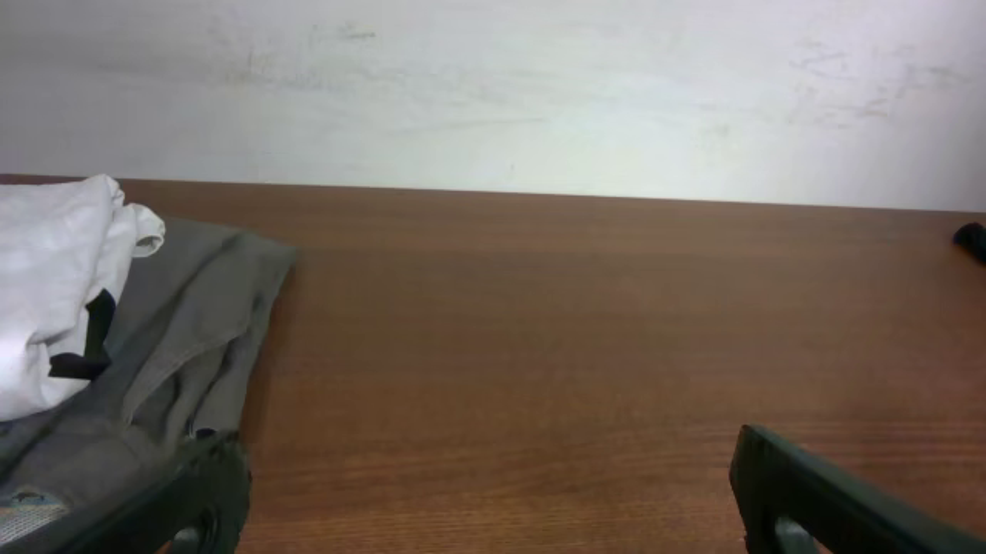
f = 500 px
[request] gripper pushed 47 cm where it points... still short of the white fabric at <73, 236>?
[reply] no
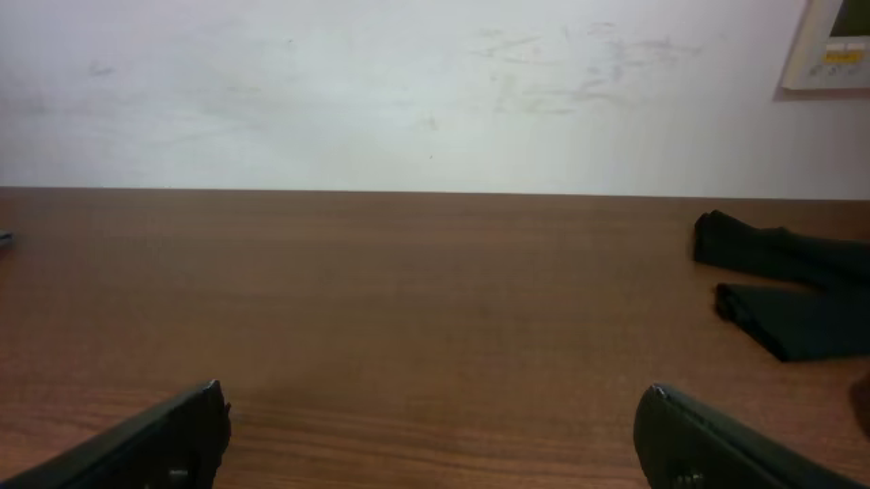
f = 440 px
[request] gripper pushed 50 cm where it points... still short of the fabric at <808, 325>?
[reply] no
